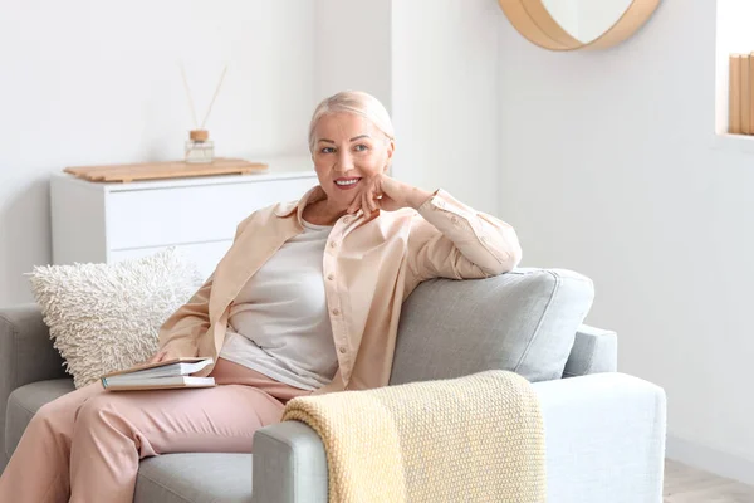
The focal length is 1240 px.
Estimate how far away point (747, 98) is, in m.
3.461
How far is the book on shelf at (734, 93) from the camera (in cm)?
349.4
